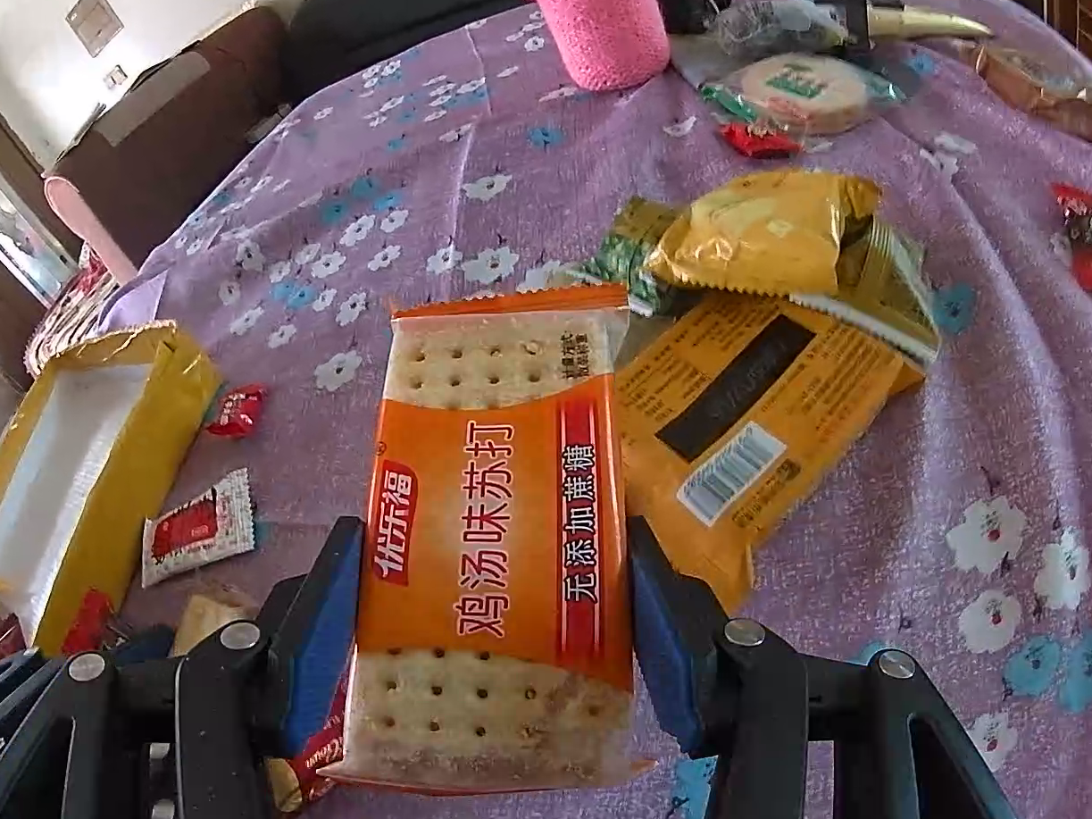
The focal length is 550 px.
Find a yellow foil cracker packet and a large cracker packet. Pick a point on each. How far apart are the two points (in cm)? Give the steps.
Yellow foil cracker packet: at (768, 229), depth: about 13.4 cm
Large cracker packet: at (490, 677), depth: about 9.2 cm
Difference across the image: about 12.4 cm
Depth difference = 13.4 - 9.2 = 4.2 cm
Total distance = sqrt(difference across the image^2 + depth difference^2) = sqrt(12.4^2 + 4.2^2) = 13.1 cm
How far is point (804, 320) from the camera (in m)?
0.149
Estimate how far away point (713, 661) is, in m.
0.068
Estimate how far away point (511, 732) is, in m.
0.087
